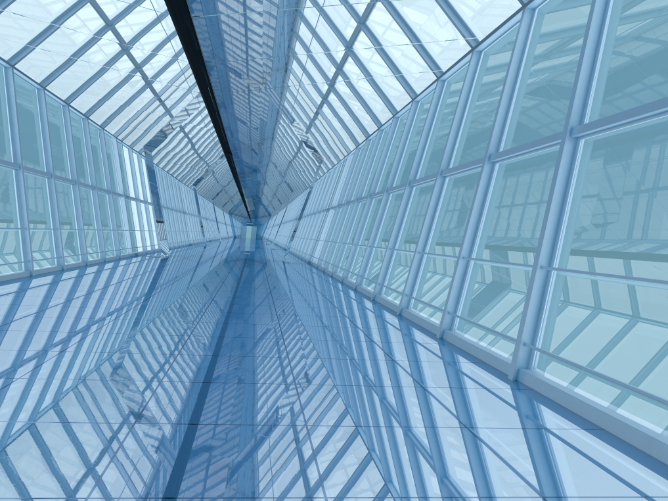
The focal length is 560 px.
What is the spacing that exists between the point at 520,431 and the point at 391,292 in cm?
2042

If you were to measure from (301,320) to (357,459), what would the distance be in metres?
4.83

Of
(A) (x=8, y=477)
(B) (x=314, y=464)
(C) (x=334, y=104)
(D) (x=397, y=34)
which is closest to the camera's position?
(A) (x=8, y=477)

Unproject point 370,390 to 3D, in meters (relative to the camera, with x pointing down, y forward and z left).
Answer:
(1.01, 4.74, -0.28)

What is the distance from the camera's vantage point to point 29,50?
10.0 metres

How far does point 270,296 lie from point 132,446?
7.60 metres

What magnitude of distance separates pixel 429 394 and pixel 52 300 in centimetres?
628

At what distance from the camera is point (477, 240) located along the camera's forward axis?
5653 centimetres

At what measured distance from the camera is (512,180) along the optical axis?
106ft

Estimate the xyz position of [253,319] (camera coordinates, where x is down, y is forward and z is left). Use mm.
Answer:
(857, 7971, 1058)

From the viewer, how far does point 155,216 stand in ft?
74.8

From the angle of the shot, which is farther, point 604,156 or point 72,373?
point 604,156

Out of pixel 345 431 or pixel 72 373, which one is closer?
pixel 345 431

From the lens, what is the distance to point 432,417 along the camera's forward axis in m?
4.17

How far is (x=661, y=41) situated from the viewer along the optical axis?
41678mm

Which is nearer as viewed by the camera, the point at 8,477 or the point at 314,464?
the point at 8,477

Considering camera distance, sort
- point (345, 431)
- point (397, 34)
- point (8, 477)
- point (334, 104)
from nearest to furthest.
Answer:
point (8, 477), point (345, 431), point (397, 34), point (334, 104)

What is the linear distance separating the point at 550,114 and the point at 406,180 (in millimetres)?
15904

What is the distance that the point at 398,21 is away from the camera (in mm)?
7337

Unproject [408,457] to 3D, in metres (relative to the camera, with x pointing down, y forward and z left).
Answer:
(1.04, 3.42, -0.40)

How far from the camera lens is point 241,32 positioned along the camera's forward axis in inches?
273

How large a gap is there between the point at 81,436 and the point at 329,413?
149 centimetres

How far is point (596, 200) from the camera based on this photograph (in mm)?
37311
